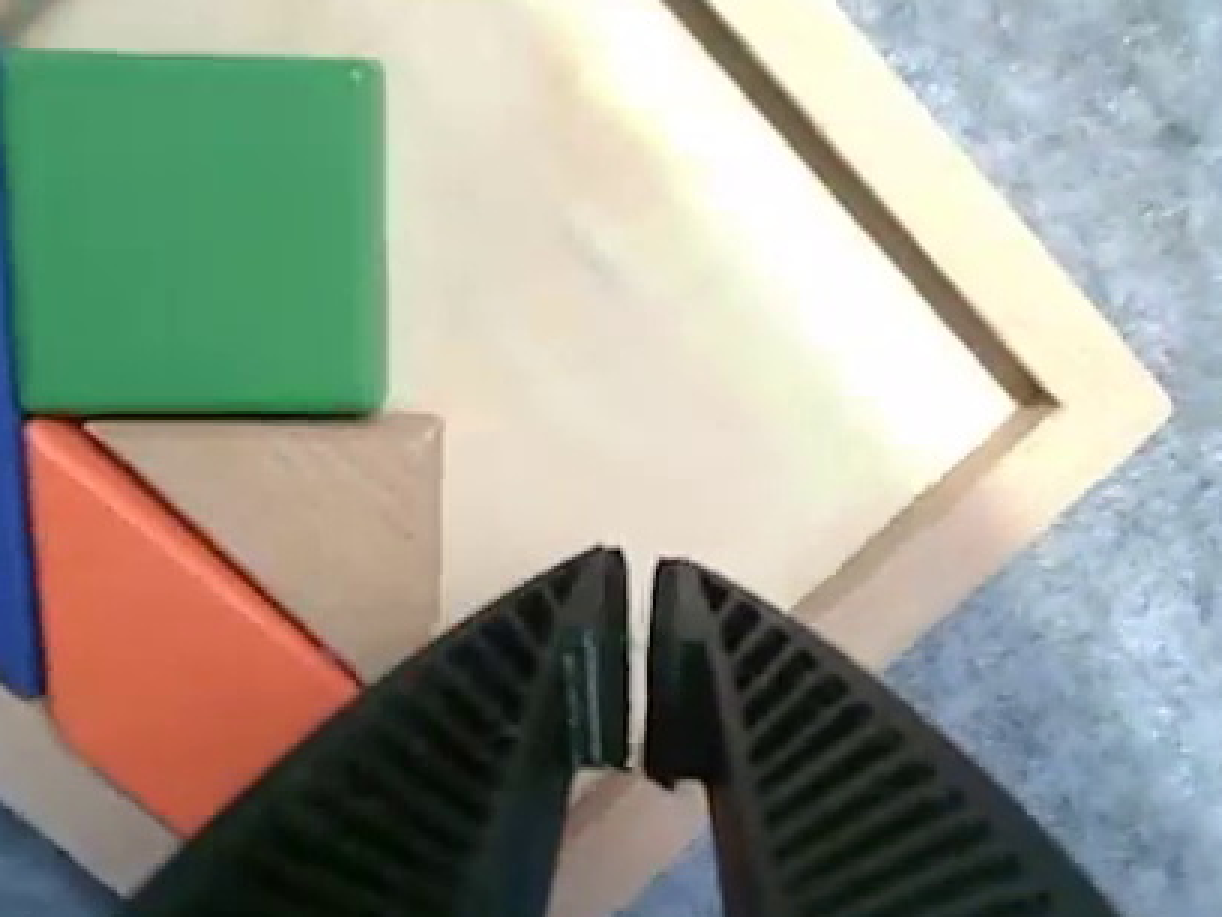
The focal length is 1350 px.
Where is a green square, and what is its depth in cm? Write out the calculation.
Position in the image: (196, 199)
Edges: (11, 234), (382, 230)
Apparent size = sqrt((382 - 11)^2 + (234 - 230)^2) = 371 px
Real size: about 3.5 cm
Depth = focal length * real size / apparent size = 1350 * 3.5 / 371 = 12.7 cm
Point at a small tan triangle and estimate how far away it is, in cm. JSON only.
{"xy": [321, 507], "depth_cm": 14.2}
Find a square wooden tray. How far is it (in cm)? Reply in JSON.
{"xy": [723, 313], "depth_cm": 14.7}
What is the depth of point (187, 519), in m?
0.141
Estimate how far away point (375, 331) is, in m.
0.137
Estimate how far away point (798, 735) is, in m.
0.103
